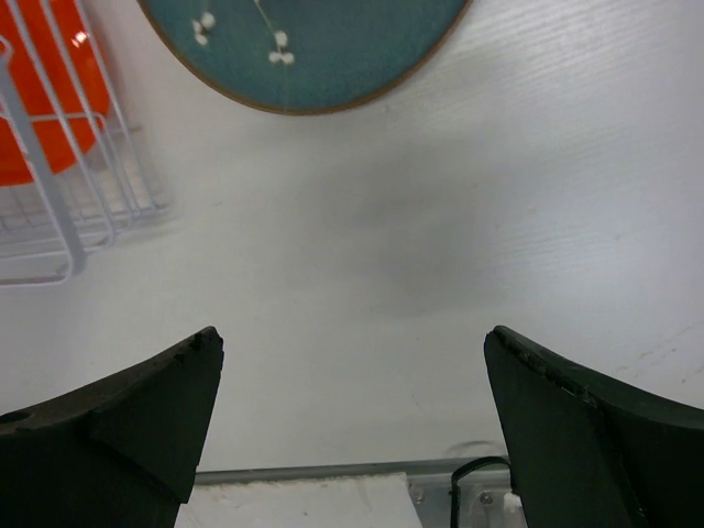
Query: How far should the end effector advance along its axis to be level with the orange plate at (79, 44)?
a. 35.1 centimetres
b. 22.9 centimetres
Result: b
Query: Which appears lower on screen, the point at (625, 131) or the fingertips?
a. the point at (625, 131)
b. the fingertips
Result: b
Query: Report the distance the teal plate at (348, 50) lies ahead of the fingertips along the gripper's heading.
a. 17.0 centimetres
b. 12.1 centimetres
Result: a
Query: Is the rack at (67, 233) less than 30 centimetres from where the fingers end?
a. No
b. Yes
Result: b
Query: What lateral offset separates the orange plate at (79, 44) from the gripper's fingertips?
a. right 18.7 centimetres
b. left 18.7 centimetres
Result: b
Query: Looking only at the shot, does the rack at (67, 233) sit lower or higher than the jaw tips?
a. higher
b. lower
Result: a
